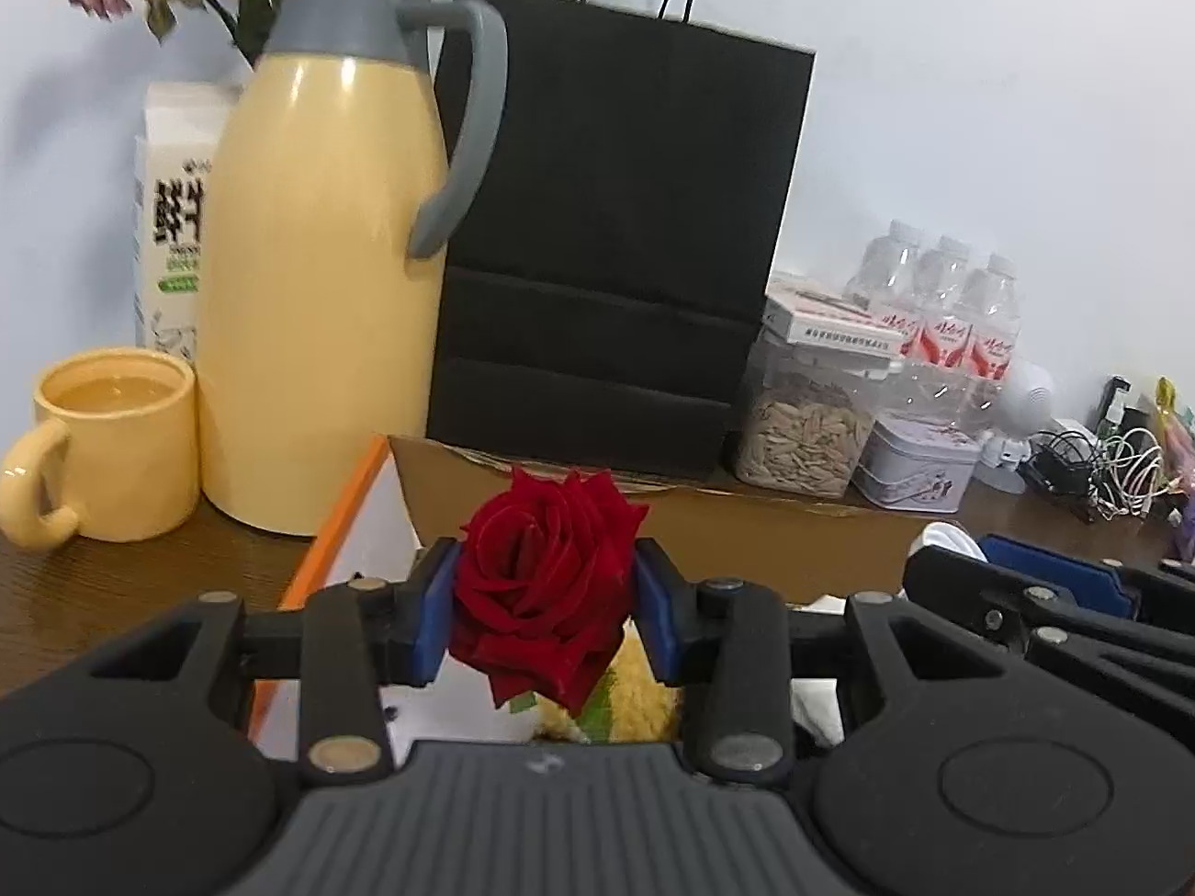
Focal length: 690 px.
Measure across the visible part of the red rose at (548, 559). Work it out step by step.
True span ≈ 4.3 cm
Edge pixels: (530, 690), (559, 484)
Span in pixels = √((559 − 530)² + (690 − 484)²) = 208 px
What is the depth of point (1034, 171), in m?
0.558
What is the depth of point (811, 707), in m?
0.206
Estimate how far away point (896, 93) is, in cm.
53.3
